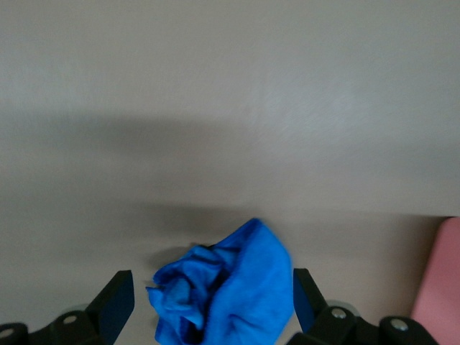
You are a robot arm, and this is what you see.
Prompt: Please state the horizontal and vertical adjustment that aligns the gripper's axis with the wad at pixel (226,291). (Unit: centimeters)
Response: right: 0.7; down: 5.5

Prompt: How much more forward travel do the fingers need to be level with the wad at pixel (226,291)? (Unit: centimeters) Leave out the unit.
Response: 7.8

